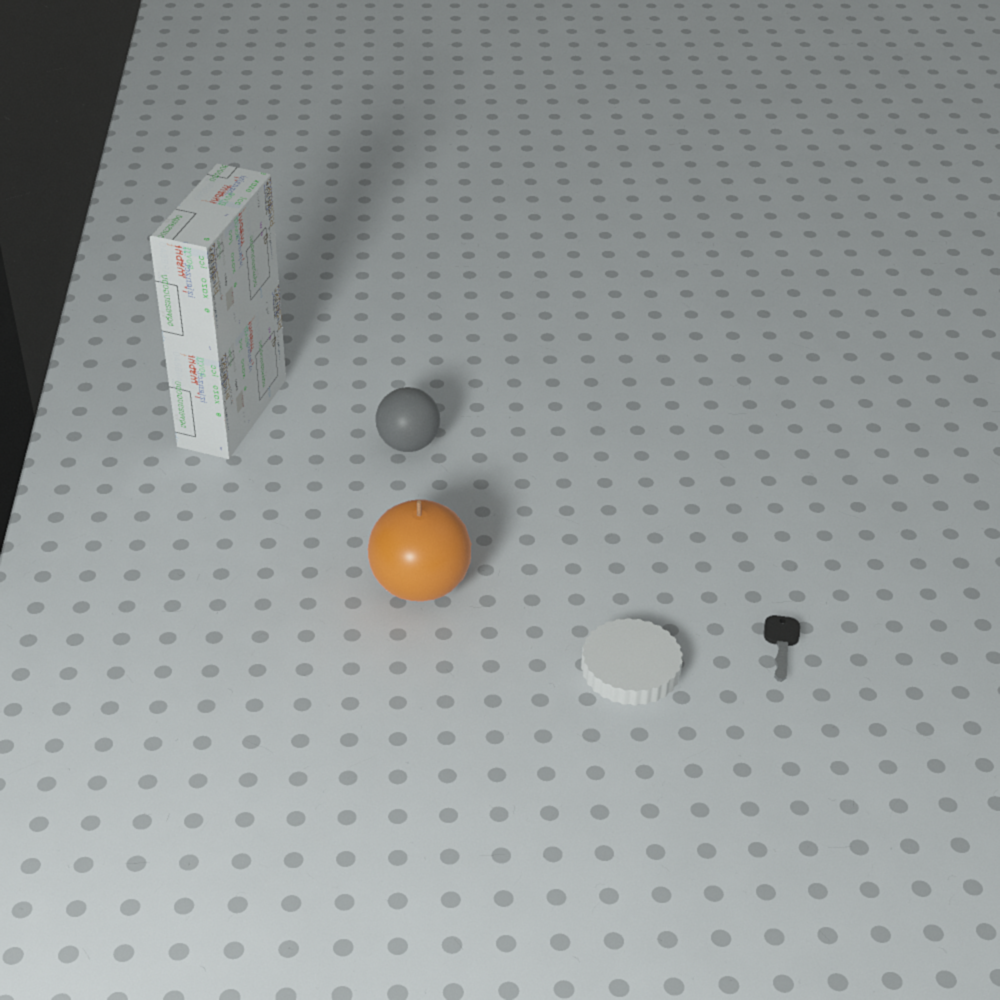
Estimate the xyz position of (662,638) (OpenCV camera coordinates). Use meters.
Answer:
(0.095, 0.081, 1.005)

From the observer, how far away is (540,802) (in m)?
0.927

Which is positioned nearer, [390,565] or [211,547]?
[390,565]

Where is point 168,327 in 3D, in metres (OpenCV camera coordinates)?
(-0.207, -0.108, 1.078)

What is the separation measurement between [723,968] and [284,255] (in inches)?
26.98

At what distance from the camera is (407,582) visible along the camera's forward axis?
1008mm

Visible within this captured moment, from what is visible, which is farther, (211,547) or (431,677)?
(211,547)

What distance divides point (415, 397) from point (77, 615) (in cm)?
25.7

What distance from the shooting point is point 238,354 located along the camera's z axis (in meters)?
1.110

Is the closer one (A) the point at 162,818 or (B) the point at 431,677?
(A) the point at 162,818

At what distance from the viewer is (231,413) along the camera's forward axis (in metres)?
1.121

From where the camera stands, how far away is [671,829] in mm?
915

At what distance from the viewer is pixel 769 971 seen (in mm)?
851

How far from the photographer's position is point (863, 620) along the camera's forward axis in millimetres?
1036

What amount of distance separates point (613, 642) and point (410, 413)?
8.61 inches

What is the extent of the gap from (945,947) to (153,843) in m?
0.408

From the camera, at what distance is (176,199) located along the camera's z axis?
1.377 m
